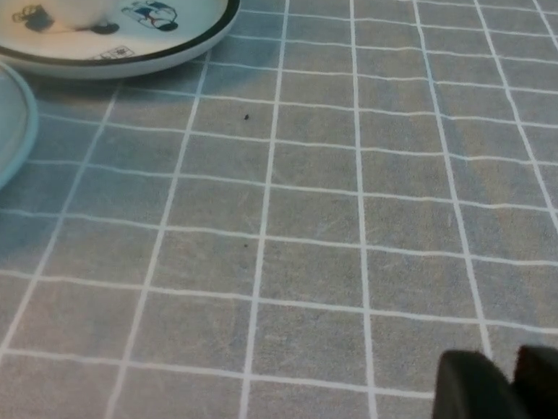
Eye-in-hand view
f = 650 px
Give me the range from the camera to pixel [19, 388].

Looks like 24.5cm.

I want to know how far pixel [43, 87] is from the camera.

Looks like 39.6cm.

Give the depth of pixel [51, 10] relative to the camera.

Around 43.4cm.

